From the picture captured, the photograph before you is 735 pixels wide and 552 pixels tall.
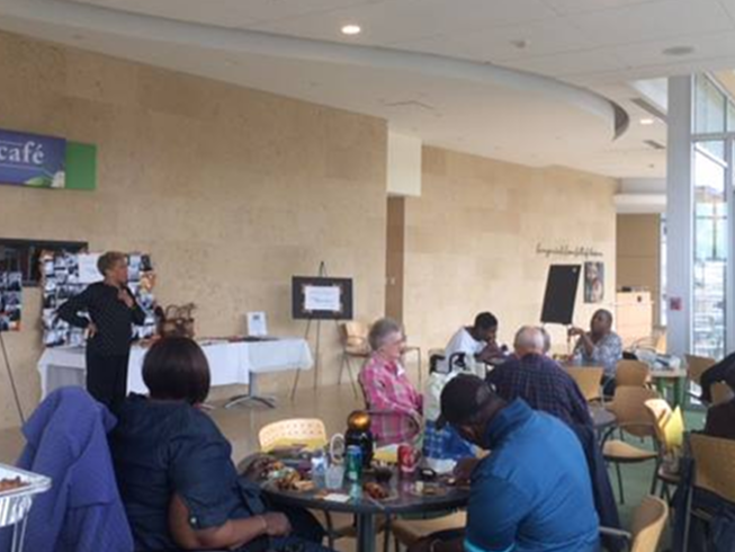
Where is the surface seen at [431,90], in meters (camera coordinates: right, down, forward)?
(0.74, -2.14, 9.72)

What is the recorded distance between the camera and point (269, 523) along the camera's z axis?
2.76 m

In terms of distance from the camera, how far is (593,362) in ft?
24.2

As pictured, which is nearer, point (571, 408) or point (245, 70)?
point (571, 408)

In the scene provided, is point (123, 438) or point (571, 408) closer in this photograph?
point (123, 438)

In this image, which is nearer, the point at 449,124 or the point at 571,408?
the point at 571,408

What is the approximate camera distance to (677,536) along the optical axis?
3.99 metres

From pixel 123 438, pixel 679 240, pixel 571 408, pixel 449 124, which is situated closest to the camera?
pixel 123 438

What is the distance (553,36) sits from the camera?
25.4ft

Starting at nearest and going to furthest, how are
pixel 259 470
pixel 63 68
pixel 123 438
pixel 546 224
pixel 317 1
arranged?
pixel 123 438 → pixel 259 470 → pixel 317 1 → pixel 63 68 → pixel 546 224

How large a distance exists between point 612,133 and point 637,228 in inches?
472

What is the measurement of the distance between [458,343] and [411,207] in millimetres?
7220

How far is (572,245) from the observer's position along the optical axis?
18.4 meters

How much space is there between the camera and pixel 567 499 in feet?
8.17

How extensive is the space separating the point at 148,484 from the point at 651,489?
393 centimetres

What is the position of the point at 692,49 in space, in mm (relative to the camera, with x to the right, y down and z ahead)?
(3092, -2160, 8133)

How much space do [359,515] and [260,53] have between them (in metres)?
5.97

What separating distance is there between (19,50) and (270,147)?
3.26 m

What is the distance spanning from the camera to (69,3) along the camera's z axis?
713cm

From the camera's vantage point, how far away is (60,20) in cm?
712

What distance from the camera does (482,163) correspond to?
51.1 feet

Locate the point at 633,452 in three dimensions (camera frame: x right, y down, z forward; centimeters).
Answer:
(165, 110, 530)

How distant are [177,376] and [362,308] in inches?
351
